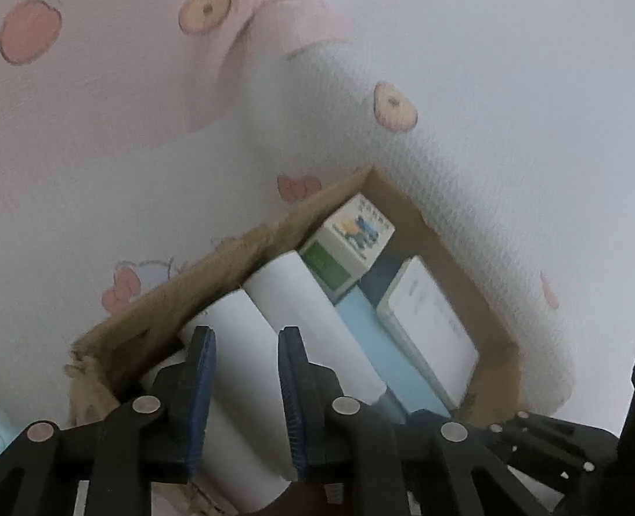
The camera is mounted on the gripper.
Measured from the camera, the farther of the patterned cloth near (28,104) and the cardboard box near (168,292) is the patterned cloth.
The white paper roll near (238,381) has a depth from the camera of 164 mm.
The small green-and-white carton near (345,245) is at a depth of 272 mm.
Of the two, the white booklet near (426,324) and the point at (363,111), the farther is the point at (363,111).
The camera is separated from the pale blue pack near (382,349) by 282 mm.
